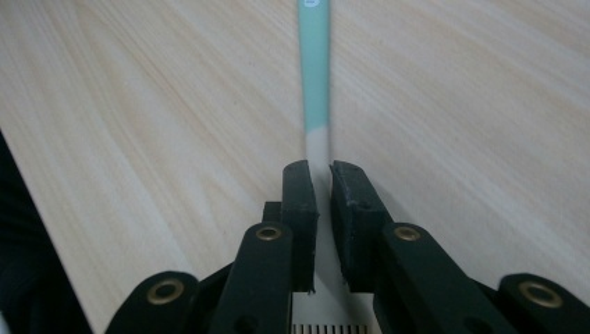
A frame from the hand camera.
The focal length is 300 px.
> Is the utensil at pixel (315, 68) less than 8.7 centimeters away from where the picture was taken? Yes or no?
no
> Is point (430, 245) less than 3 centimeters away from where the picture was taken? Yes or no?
no
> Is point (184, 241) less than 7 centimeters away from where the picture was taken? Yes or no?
no
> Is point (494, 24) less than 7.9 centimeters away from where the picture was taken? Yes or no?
no
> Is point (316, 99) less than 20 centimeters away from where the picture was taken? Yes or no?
yes
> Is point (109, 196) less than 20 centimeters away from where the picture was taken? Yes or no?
yes
